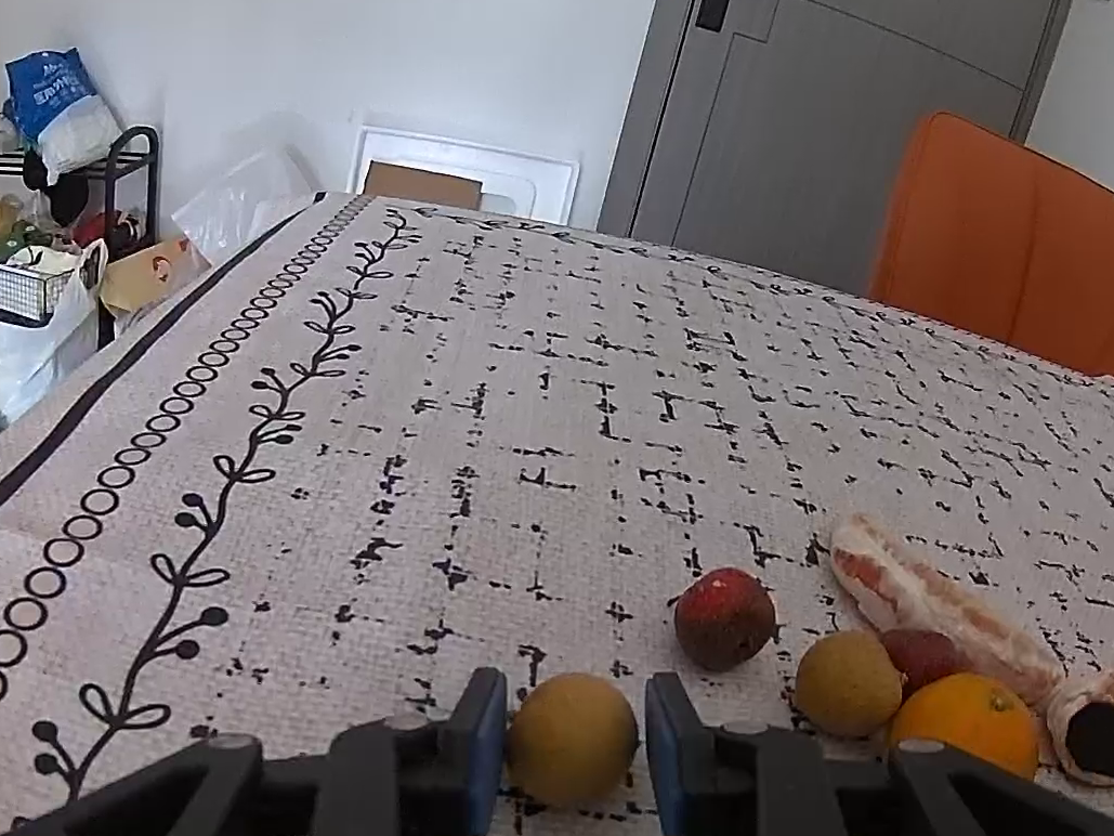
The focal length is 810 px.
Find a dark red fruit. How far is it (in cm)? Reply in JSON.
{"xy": [725, 616], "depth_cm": 19.0}
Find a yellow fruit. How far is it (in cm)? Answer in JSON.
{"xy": [846, 684], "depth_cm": 17.9}
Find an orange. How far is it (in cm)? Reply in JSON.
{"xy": [971, 714], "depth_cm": 16.1}
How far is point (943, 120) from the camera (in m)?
0.710
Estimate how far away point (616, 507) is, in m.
0.240
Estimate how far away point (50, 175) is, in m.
1.288
